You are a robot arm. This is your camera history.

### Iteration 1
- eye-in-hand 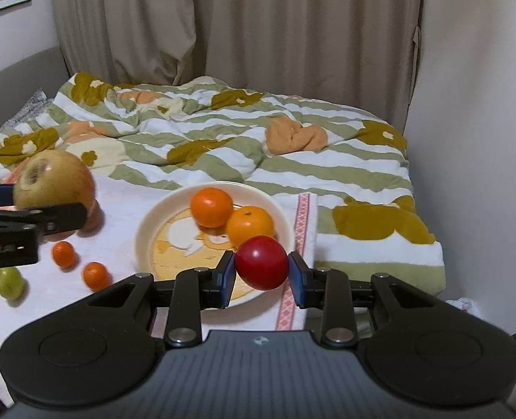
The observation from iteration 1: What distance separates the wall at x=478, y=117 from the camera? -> ~53.5 cm
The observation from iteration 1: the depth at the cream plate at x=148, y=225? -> ~33.8 cm

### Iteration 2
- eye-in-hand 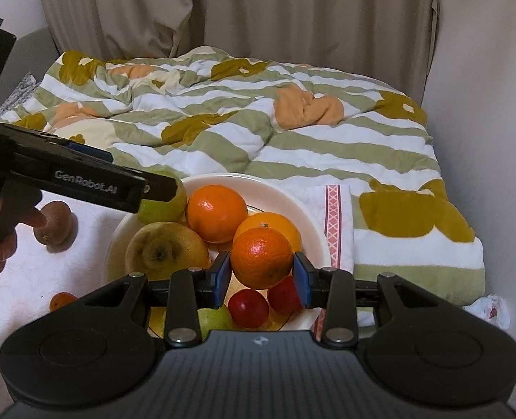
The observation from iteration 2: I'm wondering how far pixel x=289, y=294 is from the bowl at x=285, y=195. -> ~10.1 cm
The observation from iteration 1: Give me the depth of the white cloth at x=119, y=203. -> ~40.1 cm

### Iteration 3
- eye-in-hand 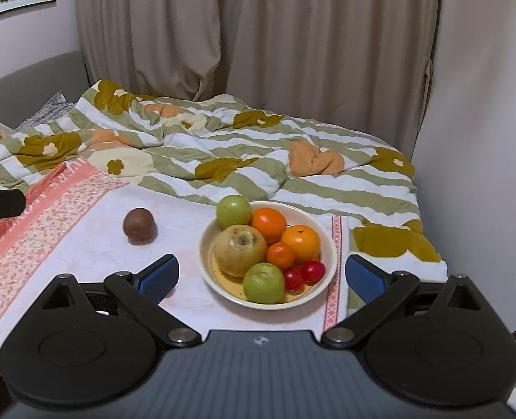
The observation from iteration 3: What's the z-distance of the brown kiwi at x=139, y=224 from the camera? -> ~39.2 cm
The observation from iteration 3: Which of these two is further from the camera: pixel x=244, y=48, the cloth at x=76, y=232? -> pixel x=244, y=48
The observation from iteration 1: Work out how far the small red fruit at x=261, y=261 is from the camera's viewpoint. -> ~13.4 cm
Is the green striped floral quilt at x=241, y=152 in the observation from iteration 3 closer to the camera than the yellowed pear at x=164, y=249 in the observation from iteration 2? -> no
